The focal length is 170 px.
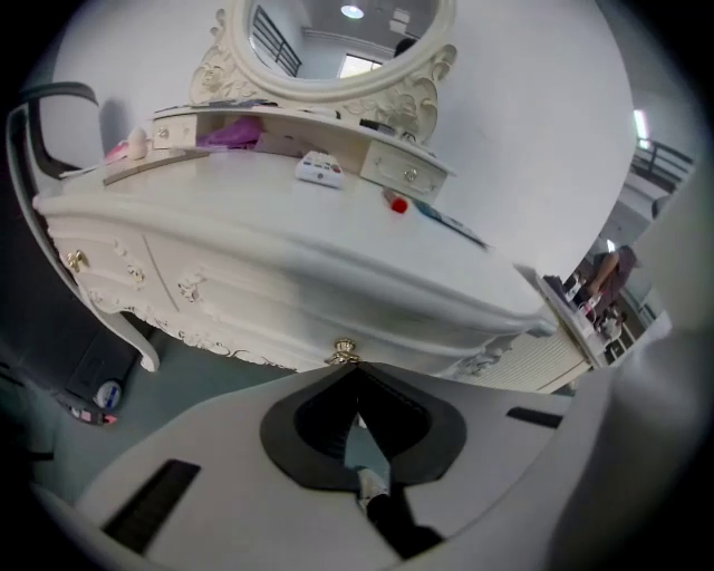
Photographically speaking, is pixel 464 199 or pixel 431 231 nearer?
pixel 431 231

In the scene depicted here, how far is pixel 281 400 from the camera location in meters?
0.061

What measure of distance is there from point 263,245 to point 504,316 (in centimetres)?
15.1

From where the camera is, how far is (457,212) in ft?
1.529

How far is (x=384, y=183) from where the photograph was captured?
293 millimetres

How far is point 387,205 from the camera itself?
0.174m

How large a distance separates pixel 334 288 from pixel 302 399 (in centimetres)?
5.6

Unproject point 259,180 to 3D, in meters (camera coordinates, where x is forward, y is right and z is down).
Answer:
(0.128, -0.090, -0.096)

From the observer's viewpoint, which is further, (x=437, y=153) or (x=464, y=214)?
(x=464, y=214)

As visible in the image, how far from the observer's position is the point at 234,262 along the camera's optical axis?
0.084m

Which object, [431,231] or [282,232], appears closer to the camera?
[282,232]

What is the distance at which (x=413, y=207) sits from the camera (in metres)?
0.219

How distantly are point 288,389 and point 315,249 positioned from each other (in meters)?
0.069

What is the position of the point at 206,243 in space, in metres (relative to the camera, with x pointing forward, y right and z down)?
(0.071, -0.080, -0.022)

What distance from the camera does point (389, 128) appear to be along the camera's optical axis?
242 mm

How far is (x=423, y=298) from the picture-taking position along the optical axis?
0.082 m

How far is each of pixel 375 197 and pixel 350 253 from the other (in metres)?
0.138
